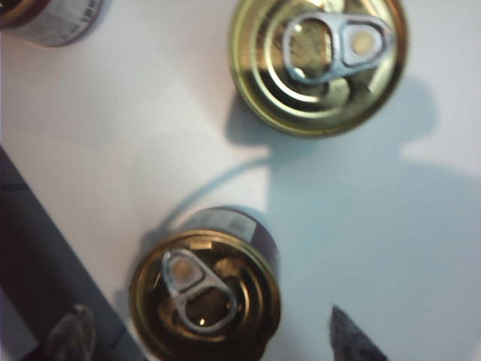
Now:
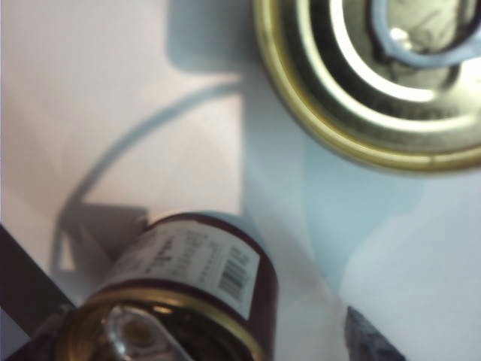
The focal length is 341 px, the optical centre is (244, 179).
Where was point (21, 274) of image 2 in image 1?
[59, 263]
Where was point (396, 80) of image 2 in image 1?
[301, 92]
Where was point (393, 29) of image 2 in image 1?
[295, 68]
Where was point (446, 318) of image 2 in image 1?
[377, 275]
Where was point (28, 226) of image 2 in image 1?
[72, 221]
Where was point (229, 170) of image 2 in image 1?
[219, 170]
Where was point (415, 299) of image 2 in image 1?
[353, 261]
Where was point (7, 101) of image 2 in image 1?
[73, 129]
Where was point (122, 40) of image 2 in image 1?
[154, 89]
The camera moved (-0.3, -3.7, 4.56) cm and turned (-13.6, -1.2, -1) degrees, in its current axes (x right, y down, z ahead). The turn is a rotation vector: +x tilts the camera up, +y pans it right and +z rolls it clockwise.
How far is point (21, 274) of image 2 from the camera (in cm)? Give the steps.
Same point in image 1: (59, 263)
Lens distortion: small
With the camera's turn undone = (59, 263) rotated by (13.6, 1.2, 1) degrees = (72, 177)
Disparity in y = 177 - 274 = -97 px
Pixels from centre = 177 - 179 = -2 px
Depth = (focal length * move down - pixels from centre * move ahead) / disparity = (341 * (-3.7) - (-2) * 4.56) / (-97) = (-1261.7 - (-9.12)) / (-97) = -1252.58 / (-97) = 12.9 cm
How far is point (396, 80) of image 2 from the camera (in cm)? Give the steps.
Same point in image 1: (301, 92)
Lens distortion: small
With the camera's turn undone = (301, 92) rotated by (13.6, 1.2, 1) degrees = (317, -1)
Disparity in y = -1 - 80 = -81 px
Pixels from centre = -1 - 179 = -180 px
Depth = (focal length * move down - pixels from centre * move ahead) / disparity = (341 * (-3.7) - (-180) * 4.56) / (-81) = (-1261.7 - (-820.8)) / (-81) = -440.9 / (-81) = 5.4 cm
